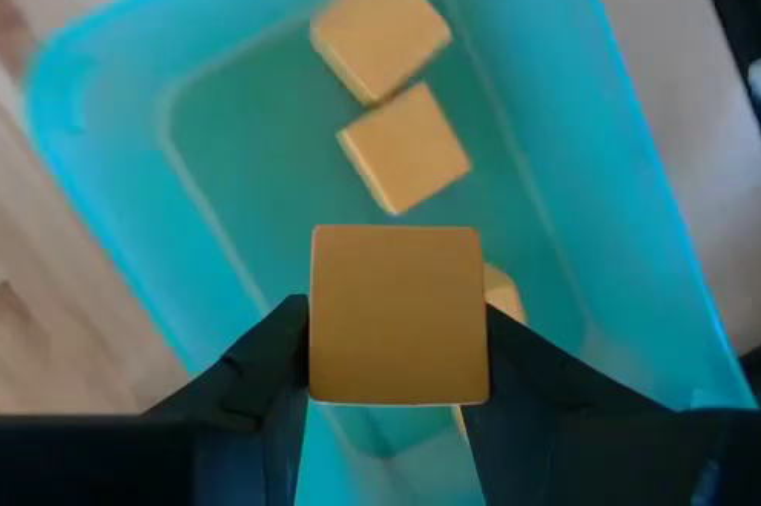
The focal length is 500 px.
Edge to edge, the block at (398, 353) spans 2.9 cm.
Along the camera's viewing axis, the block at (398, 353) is 8.2 cm out.
